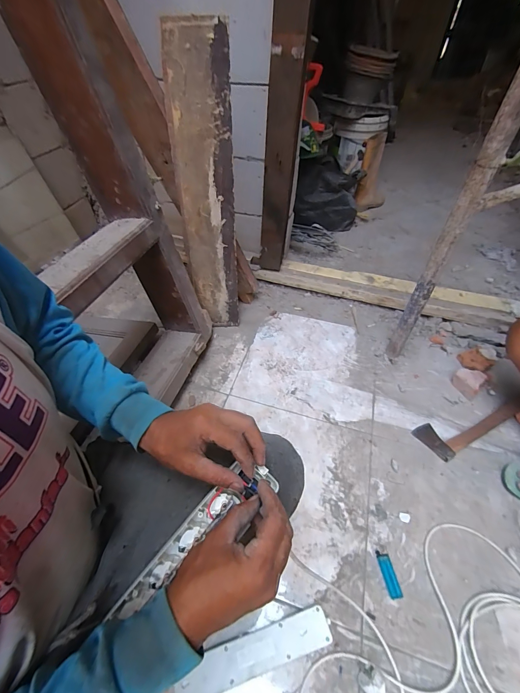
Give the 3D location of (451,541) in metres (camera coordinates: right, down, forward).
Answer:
(0.394, 0.403, 0.674)

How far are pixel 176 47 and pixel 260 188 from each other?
1.653 feet

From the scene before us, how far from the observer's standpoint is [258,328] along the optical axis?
1067 millimetres

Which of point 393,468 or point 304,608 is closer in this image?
point 304,608

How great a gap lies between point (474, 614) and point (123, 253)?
37.49 inches

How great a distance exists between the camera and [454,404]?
0.895m

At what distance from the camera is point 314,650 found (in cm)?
54.4

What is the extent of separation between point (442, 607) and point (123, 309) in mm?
1175

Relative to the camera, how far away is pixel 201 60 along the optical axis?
0.660m

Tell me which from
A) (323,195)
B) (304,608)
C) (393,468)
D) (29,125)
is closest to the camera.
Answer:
(304,608)

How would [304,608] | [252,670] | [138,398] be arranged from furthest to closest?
[304,608], [252,670], [138,398]

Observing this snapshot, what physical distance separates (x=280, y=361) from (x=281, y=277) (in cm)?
37.6

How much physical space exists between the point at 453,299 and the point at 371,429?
602mm

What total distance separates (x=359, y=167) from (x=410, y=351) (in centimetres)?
102.7

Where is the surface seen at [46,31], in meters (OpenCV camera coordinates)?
(-0.356, -0.525, 0.484)

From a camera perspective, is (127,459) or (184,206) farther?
(184,206)

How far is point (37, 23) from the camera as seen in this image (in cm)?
48.1

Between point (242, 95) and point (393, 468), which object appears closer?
point (393, 468)

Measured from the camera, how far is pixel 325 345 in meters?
1.031

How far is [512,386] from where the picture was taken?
36.51 inches

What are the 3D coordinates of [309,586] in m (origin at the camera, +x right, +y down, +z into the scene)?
(0.092, 0.459, 0.613)

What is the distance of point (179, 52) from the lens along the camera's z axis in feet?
2.129

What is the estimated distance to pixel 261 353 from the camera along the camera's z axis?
999 mm
